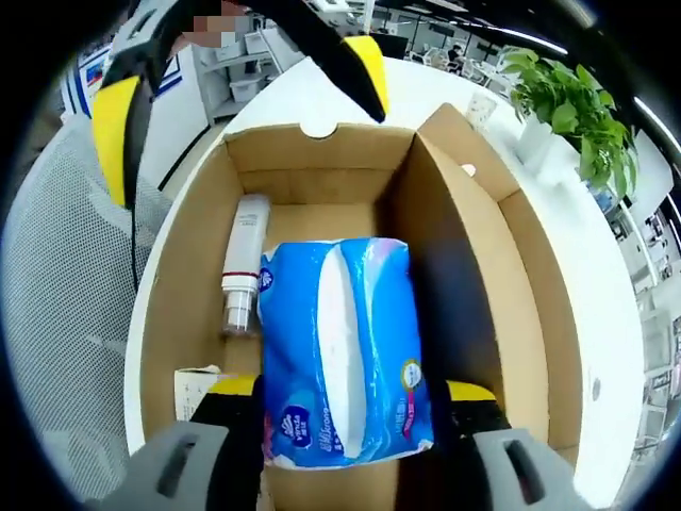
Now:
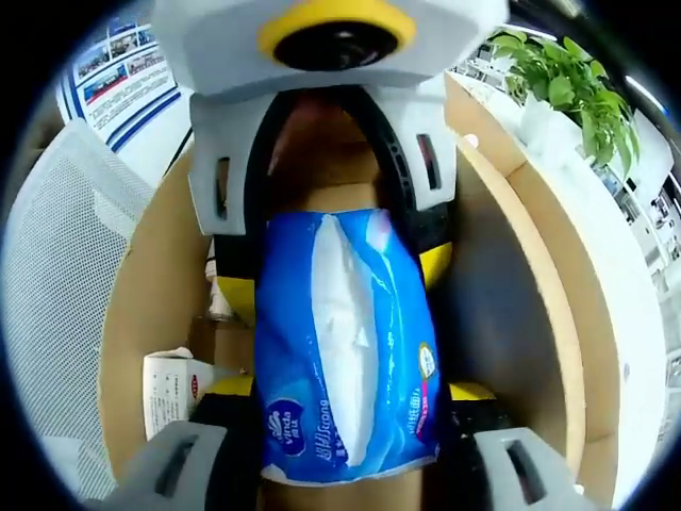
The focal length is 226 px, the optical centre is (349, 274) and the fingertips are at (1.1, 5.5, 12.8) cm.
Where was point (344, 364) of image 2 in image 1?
[343, 378]
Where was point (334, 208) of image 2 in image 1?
[336, 236]
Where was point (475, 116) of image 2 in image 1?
[473, 146]
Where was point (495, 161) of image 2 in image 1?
[489, 188]
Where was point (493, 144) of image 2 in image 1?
[488, 172]
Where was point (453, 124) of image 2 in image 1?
[452, 154]
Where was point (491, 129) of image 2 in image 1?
[487, 158]
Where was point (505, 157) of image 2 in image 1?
[499, 184]
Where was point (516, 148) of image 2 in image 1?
[510, 176]
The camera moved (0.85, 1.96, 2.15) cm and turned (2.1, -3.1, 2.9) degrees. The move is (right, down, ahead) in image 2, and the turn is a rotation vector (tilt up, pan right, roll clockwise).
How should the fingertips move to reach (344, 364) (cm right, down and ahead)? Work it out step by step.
Same point in image 1: (343, 378)
Lens distortion: too large to triangulate
Estimated depth ≈ 7.5 cm
Right of the camera ≈ -0.2 cm
Down from the camera ≈ 3.2 cm
Offset = (right, down, depth) − fingertips = (-0.2, 3.2, 7.5) − (1.1, 5.5, 12.8) = (-1.3, -2.3, -5.3) cm
Between the fingers? no
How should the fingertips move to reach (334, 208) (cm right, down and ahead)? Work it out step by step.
Same point in image 1: (336, 236)
Lens distortion: too large to triangulate
Estimated depth ≈ 18.1 cm
Right of the camera ≈ -1.3 cm
Down from the camera ≈ -5.5 cm
Offset = (right, down, depth) − fingertips = (-1.3, -5.5, 18.1) − (1.1, 5.5, 12.8) = (-2.4, -11.0, 5.3) cm
Between the fingers? no
